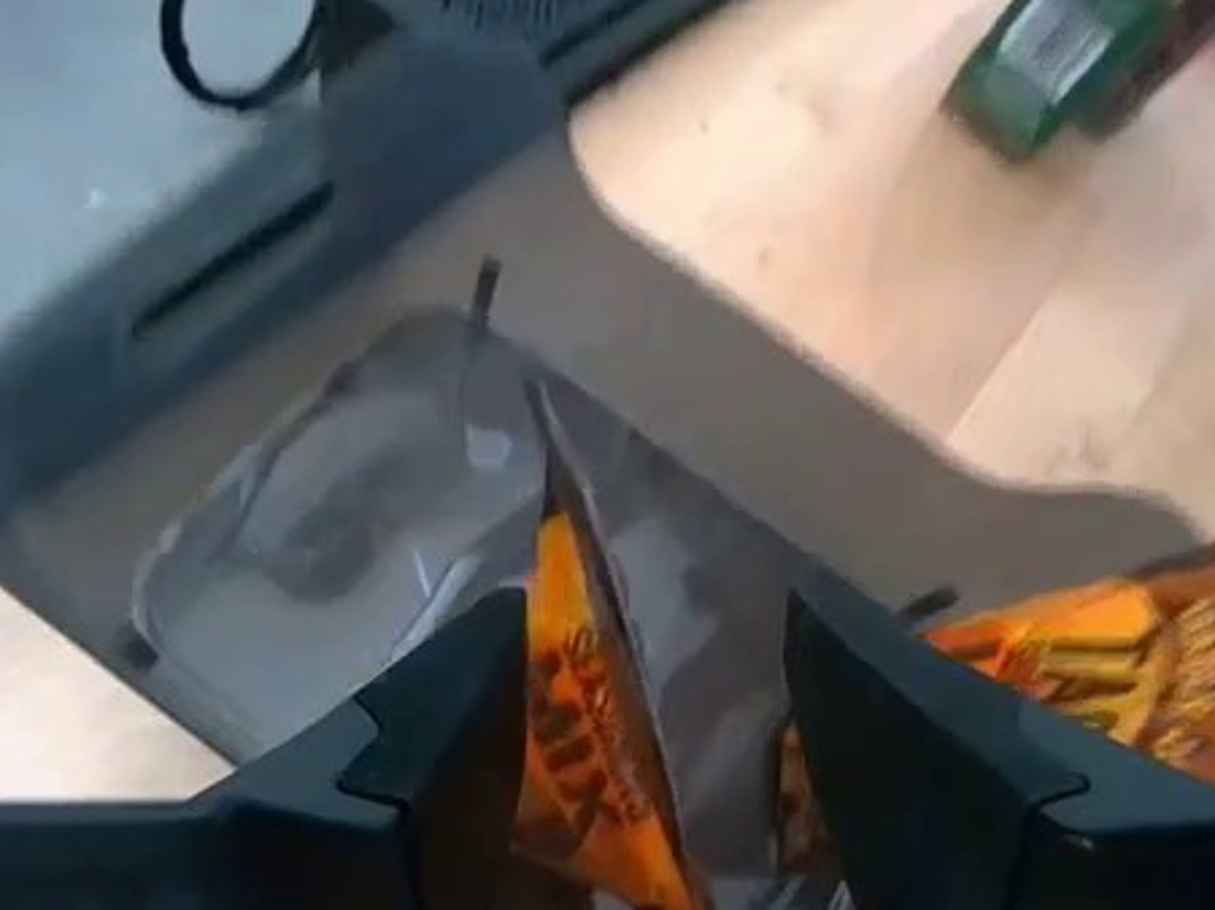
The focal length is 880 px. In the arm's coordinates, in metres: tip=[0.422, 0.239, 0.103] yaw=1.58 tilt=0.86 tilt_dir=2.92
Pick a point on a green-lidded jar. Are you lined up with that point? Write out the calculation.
Green-lidded jar: pixel (1065, 44)
Going straight down, the gripper lands at: (505, 774)
Gap right in the picture ~ 0.170 m
Gap up in the picture ~ 0.229 m
Picture right, in the arm's axes = (cos(yaw), sin(yaw)) = (cos(1.58), sin(1.58)) = (-0.009, 1.000)
Picture up, in the arm's axes = (-sin(yaw), cos(yaw)) = (-1.000, -0.009)
Move = gap right * picture right + gap up * picture up = 0.170 * (-0.009, 1.000) + 0.229 * (-1.000, -0.009) = (-0.231, 0.168) m
New position = tip + move = (0.422, 0.239) + (-0.231, 0.168) = (0.191, 0.407) m
Length of the move = sqrt((-0.231)**2 + 0.168**2) = 0.286 m
Lined up (within 0.02 m)? 0.286 >= 0.02, so no
